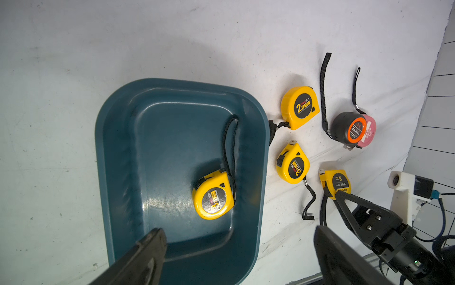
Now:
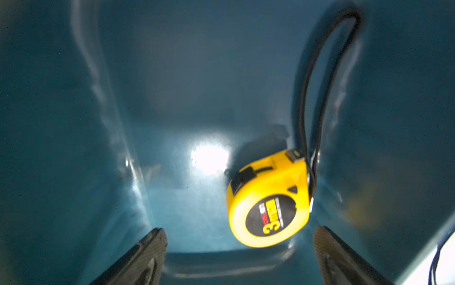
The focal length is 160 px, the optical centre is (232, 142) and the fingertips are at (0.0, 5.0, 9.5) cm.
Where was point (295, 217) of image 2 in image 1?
[226, 199]
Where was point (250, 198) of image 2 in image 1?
[203, 190]
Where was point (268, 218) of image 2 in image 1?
[212, 200]
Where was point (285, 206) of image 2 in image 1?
[220, 193]
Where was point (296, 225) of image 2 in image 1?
[227, 204]
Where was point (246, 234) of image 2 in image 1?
[203, 210]
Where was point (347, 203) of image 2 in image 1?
[251, 194]
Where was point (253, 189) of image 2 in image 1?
[204, 186]
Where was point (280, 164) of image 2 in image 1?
[216, 174]
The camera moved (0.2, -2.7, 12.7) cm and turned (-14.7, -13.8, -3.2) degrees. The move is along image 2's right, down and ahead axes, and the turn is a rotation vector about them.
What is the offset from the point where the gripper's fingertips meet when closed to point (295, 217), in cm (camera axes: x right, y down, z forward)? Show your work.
In image 1: (226, 199)
Lens distortion: small
Corrected for the turn = (226, 199) rotated by (14.7, 13.8, 3.2) degrees = (262, 157)
Shift in y = 157 − 217 = -60 px
Pixels from centre = 157 − 142 = 15 px
Depth = (focal length × move down − pixels from centre × move ahead) / shift = (160 × (-2.7) − 15 × 12.7) / (-60) = (-432 − 190.5) / (-60) = -622.5 / (-60) = 10.4 cm
Right of the camera ≈ 4.1 cm
Down from the camera ≈ 4.6 cm
Offset = (right, down, depth) − fingertips = (4.1, 4.6, 10.4) − (0.0, 5.0, 9.5) = (4.1, -0.4, 0.9) cm
Is that point where the fingertips would close? maybe
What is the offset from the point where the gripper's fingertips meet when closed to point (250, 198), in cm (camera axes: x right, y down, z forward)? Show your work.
In image 1: (203, 190)
Lens distortion: small
Corrected for the turn = (203, 190) rotated by (14.7, 13.8, 3.2) degrees = (241, 147)
Shift in y = 147 − 198 = -51 px
Pixels from centre = 147 − 142 = 5 px
Depth = (focal length × move down − pixels from centre × move ahead) / shift = (160 × (-2.7) − 5 × 12.7) / (-51) = (-432 − 63.5) / (-51) = -495.5 / (-51) = 9.7 cm
Right of the camera ≈ 1.1 cm
Down from the camera ≈ 3.2 cm
Offset = (right, down, depth) − fingertips = (1.1, 3.2, 9.7) − (0.0, 5.0, 9.5) = (1.1, -1.8, 0.2) cm
Is that point where the fingertips would close? maybe
